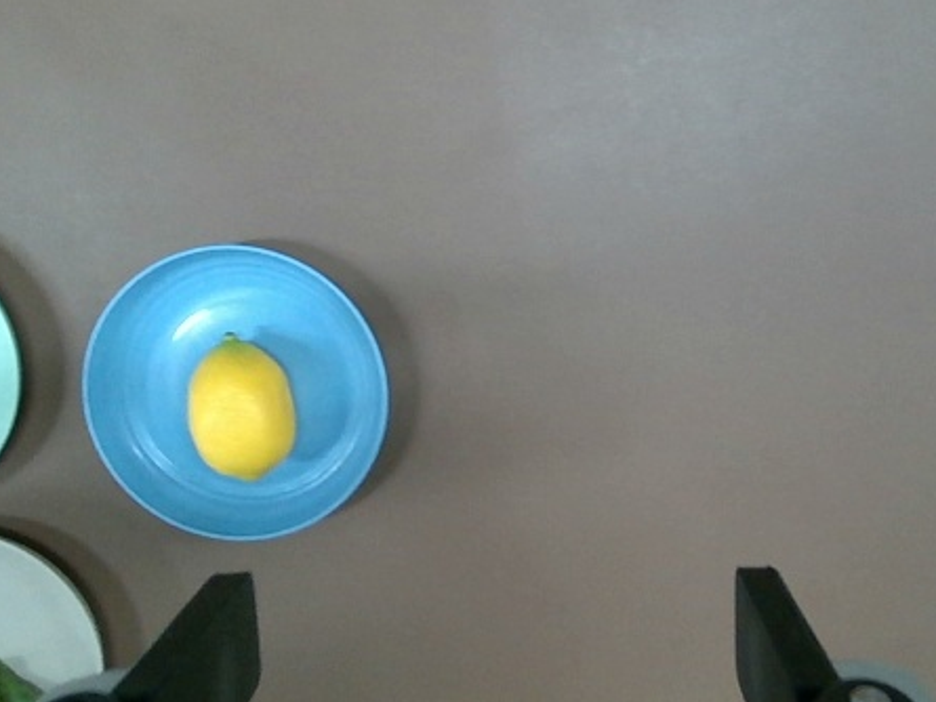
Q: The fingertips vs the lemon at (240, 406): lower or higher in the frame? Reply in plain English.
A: The fingertips are lower in the frame.
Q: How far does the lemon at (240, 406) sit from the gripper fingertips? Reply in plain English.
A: I estimate 36.8 cm.
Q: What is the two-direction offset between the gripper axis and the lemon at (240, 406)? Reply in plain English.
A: Shift 17.3 cm left and 5.0 cm down.
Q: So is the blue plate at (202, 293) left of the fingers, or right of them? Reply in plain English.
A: I'd say left.
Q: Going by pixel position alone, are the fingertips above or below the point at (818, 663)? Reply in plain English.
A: In the photo, the fingertips are above the point at (818, 663).
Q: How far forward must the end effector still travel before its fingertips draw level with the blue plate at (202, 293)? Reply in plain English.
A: 37.3 cm forward.
